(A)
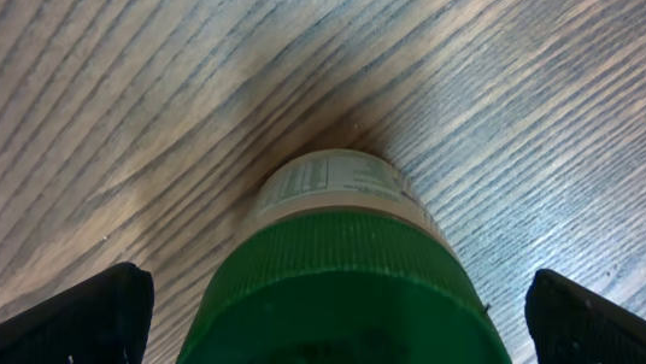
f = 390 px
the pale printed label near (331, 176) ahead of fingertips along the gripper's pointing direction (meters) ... 0.025
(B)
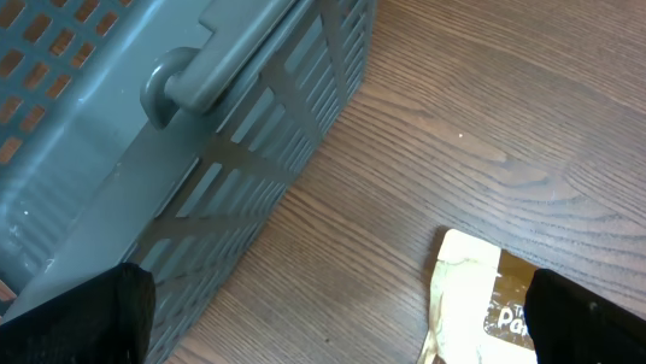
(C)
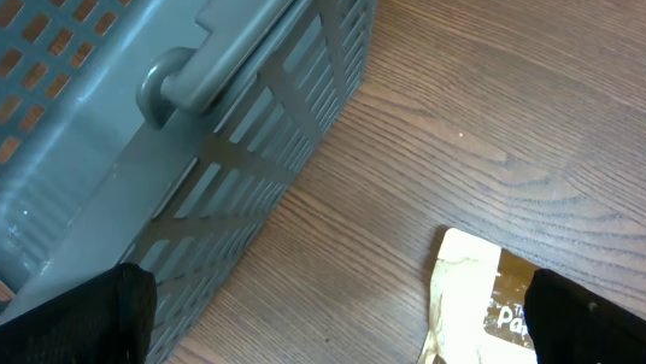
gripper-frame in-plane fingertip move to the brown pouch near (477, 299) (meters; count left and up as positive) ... -0.107, -0.157
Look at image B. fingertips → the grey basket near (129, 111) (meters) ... 0.349
